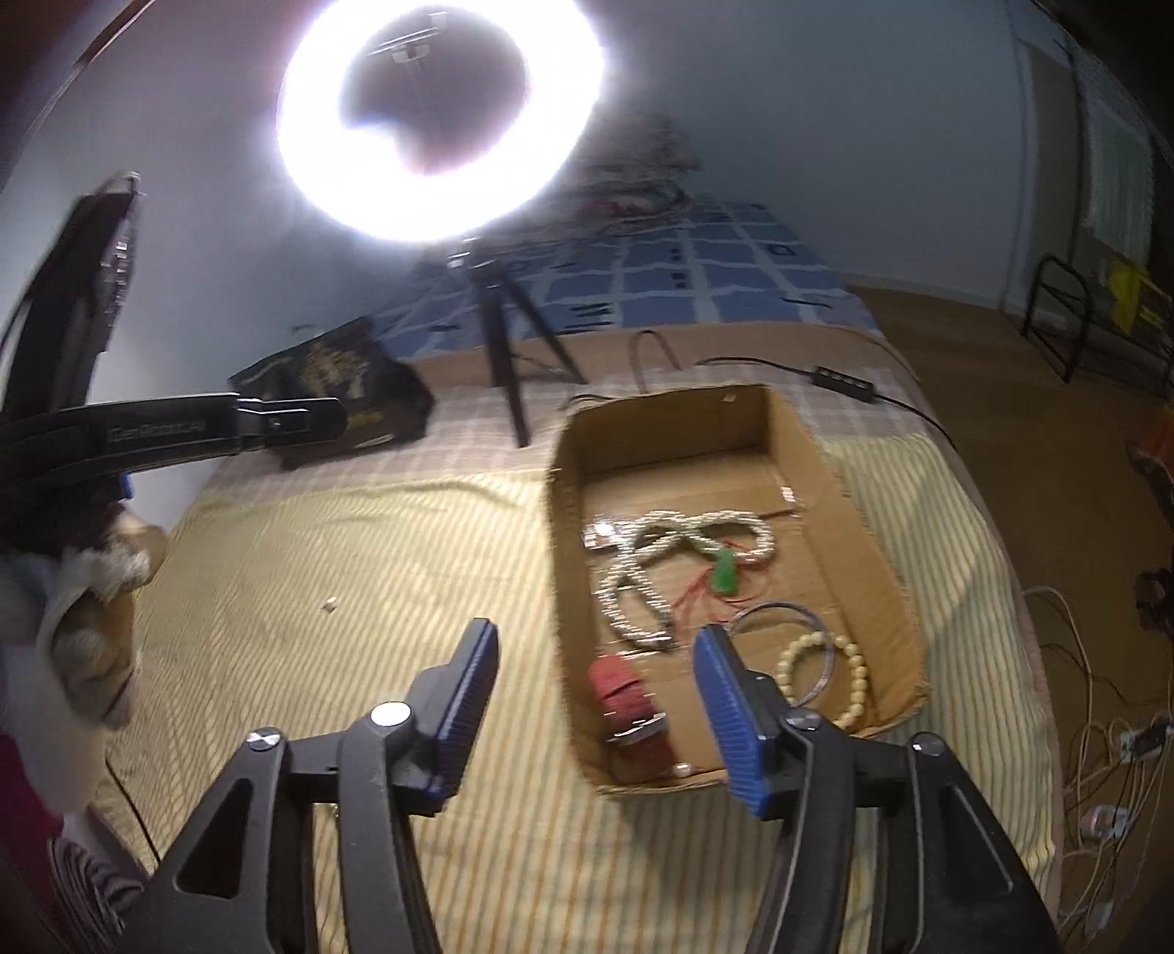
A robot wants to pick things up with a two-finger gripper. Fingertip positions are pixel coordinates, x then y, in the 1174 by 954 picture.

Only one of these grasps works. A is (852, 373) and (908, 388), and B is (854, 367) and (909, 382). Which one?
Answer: A

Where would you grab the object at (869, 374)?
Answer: [[859, 405], [867, 365]]

